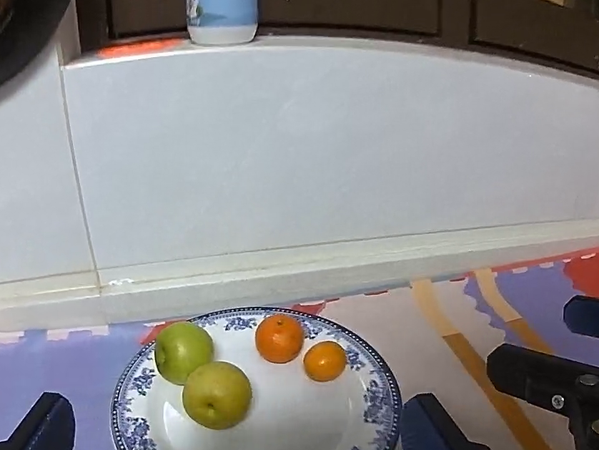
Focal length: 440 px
[INFO] distance from camera to the green fruit at pixel [184, 348]: 33 cm
[INFO] object width the big orange at pixel [279, 338]: 4 cm
